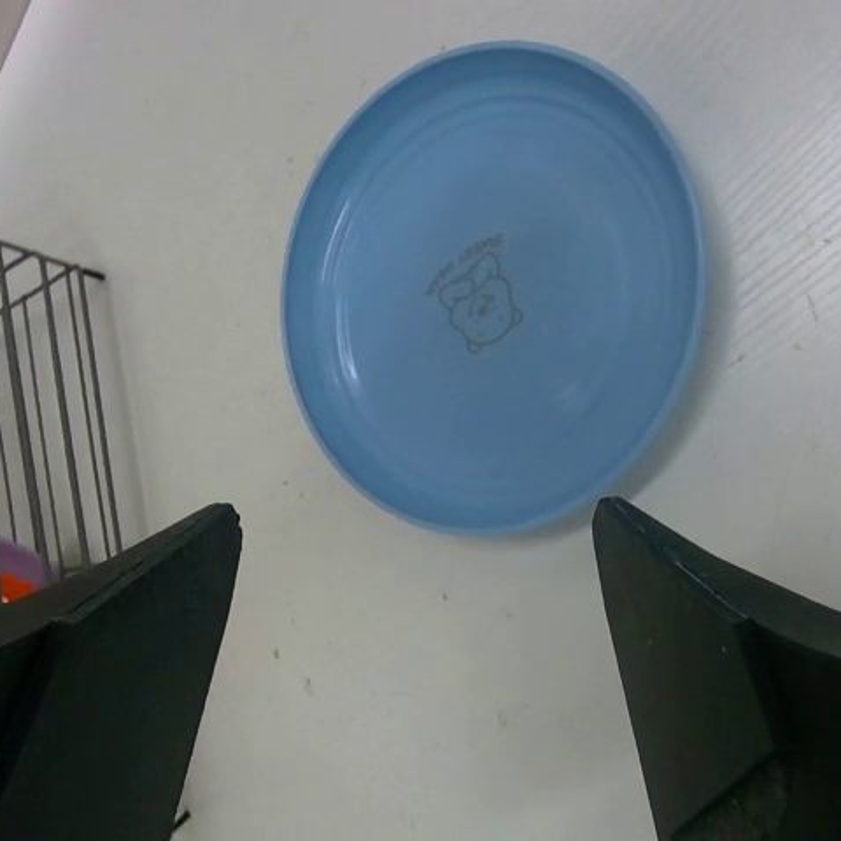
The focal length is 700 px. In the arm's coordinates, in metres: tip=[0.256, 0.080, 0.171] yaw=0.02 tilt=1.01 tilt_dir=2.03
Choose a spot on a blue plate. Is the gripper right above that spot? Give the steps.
Blue plate: pixel (496, 267)
Going straight down, the gripper lands at: (630, 473)
Gap right in the image ≈ -0.059 m
Gap up in the image ≈ 0.086 m
Image right, in the arm's axes = (cos(yaw), sin(yaw)) = (cos(0.02), sin(0.02)) = (1.000, 0.020)
Image up, in the arm's axes = (-sin(yaw), cos(yaw)) = (-0.020, 1.000)
Move = gap right × image right + gap up × image up = -0.059 × (1.000, 0.020) + 0.086 × (-0.020, 1.000) = (-0.061, 0.085) m
New position = tip + move = (0.256, 0.080) + (-0.061, 0.085) = (0.195, 0.165) m
Length of the move = √((-0.061)² + 0.085²) = 0.105 m
Lined up (within 0.02 m)? 0.105 ≥ 0.02, so no
